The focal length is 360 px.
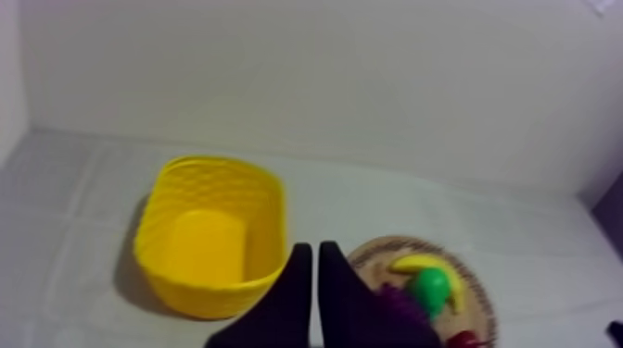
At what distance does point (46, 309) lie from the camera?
1.223ft

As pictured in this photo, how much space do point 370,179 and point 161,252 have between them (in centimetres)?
49.4

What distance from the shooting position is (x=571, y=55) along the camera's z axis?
695mm

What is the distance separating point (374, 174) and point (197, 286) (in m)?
0.554

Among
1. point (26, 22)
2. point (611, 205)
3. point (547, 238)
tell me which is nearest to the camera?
point (26, 22)

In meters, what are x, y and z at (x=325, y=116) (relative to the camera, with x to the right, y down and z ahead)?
(0.030, -0.125, 0.731)

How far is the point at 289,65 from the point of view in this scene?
647 mm

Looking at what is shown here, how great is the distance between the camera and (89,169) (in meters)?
0.584

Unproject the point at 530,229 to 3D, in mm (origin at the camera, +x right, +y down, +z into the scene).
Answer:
(631, 150, 884)

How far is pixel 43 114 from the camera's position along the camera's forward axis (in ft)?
1.984

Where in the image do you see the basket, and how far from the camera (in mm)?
[208,237], 564 mm

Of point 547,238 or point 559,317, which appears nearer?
point 559,317

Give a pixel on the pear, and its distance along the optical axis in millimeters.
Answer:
(429,287), 556 millimeters

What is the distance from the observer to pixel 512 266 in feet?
2.419

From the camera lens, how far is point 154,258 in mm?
456

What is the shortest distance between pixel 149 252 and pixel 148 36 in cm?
38.1

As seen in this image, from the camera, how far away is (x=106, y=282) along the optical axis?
44.4 cm

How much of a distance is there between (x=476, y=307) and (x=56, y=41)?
3.144 feet

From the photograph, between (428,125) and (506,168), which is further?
(506,168)
